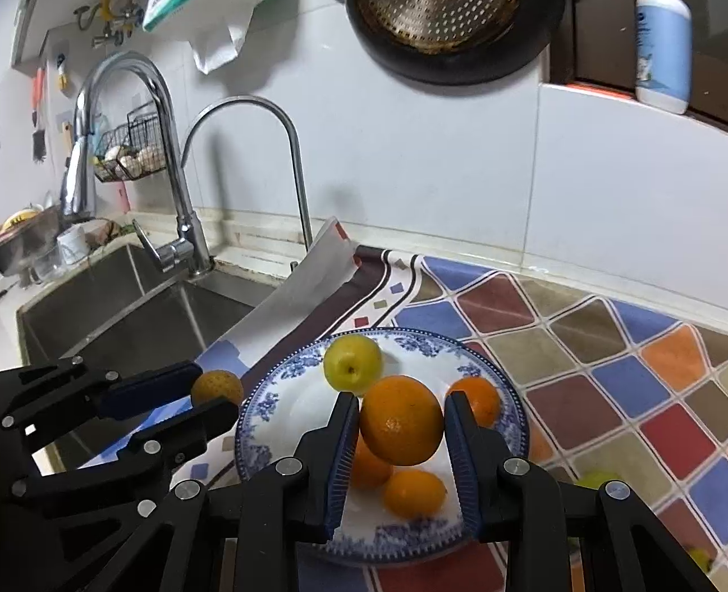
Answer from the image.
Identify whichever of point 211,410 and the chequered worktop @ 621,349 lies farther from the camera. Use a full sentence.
Between point 211,410 and the chequered worktop @ 621,349, the more distant from the lens is the chequered worktop @ 621,349.
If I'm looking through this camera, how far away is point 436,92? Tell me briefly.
The picture puts point 436,92 at a depth of 12.3 in.
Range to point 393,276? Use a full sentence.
From the viewpoint of this photo, point 393,276 is 16.7 in away.
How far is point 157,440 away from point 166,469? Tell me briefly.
distance from point 157,440 to point 166,469 is roughly 0.6 in
